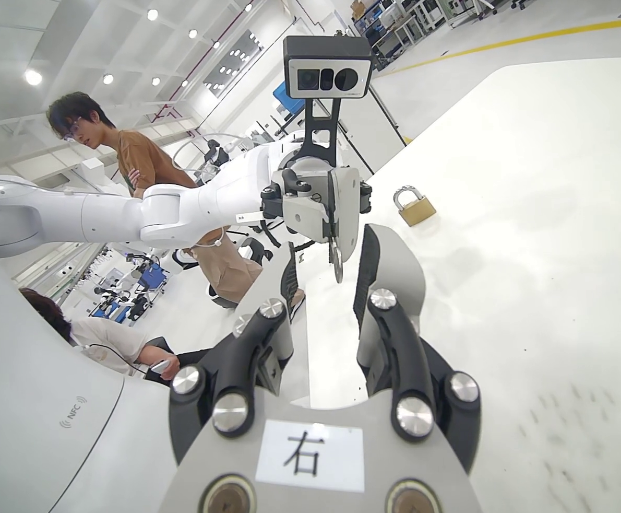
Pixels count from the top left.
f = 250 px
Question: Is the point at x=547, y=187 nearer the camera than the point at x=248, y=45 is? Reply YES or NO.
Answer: YES

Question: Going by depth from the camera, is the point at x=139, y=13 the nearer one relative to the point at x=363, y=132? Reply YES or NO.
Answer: NO

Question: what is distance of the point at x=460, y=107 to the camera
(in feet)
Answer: The estimated depth of the point at x=460, y=107 from the camera is 1.7ft.

